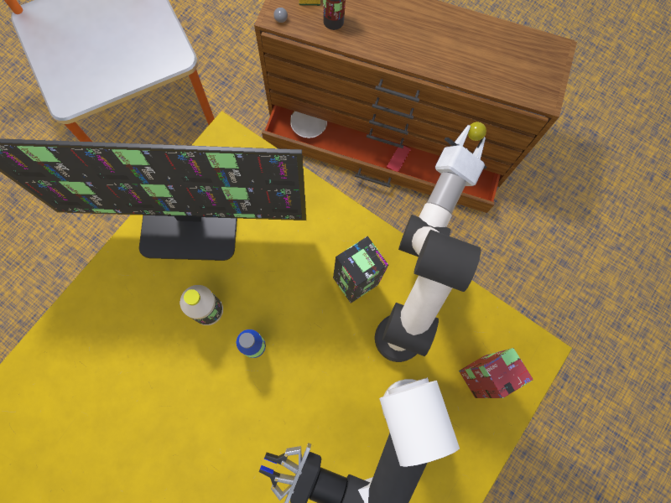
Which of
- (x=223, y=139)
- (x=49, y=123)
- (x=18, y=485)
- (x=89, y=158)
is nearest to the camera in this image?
(x=89, y=158)

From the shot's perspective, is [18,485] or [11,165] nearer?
[11,165]

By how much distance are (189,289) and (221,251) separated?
170mm

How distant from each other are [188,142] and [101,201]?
0.928 metres

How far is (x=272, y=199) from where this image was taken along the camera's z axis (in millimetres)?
1081

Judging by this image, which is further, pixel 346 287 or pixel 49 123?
pixel 49 123

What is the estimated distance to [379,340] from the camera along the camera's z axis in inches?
46.24

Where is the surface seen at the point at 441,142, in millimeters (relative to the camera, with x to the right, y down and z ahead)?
(356, -365, 1804)

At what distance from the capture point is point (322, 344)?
1.203m

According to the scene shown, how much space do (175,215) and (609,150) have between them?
1656 mm

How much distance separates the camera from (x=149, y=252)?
4.056 feet

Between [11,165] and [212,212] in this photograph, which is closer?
[11,165]

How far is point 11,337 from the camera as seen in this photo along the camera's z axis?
5.851 ft

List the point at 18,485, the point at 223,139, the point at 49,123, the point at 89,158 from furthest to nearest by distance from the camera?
the point at 49,123
the point at 223,139
the point at 18,485
the point at 89,158

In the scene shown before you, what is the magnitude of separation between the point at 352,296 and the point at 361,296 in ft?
0.281

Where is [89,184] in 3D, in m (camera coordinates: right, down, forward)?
(-0.470, -0.127, 1.026)

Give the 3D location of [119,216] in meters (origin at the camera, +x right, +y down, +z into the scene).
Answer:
(-0.766, -0.123, 1.905)

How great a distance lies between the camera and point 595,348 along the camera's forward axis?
1.834 metres

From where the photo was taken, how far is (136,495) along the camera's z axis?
1.110 m

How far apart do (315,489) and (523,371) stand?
44.6cm

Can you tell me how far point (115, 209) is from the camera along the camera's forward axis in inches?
45.59

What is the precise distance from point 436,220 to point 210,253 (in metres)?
0.520

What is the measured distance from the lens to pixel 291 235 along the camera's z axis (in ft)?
4.161
